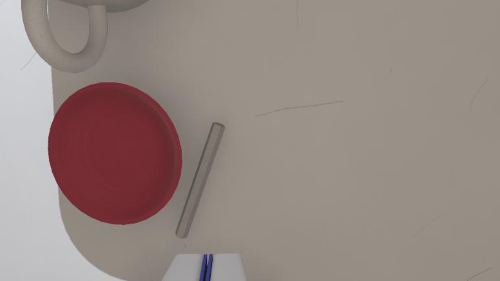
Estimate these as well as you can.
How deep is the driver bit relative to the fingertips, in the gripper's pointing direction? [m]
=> approximately 0.108 m
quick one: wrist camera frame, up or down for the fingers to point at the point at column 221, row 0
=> up
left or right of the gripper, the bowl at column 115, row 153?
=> left
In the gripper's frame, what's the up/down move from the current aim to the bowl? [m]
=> up: 0.009 m
